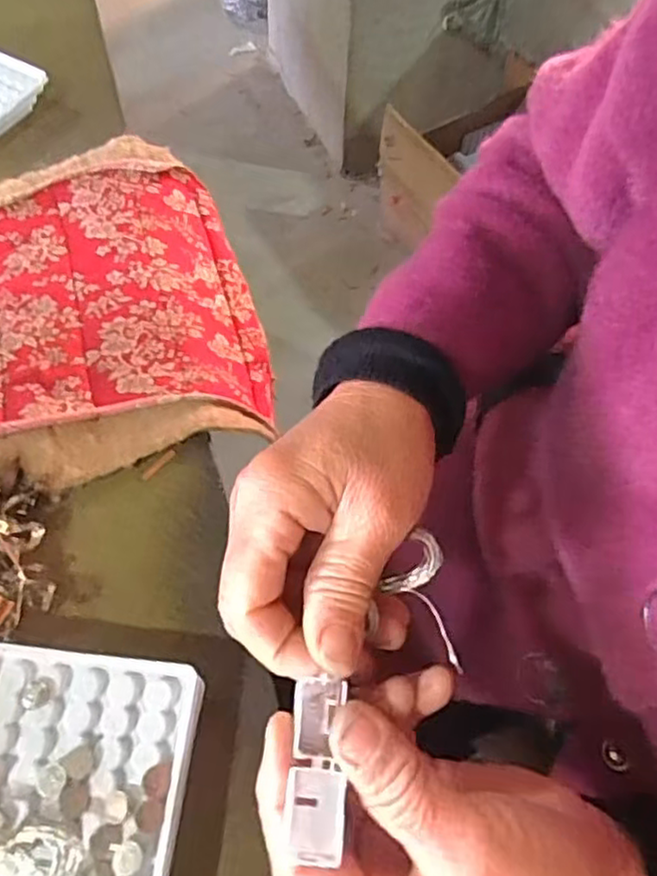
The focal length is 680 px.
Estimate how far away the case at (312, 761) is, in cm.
23.6
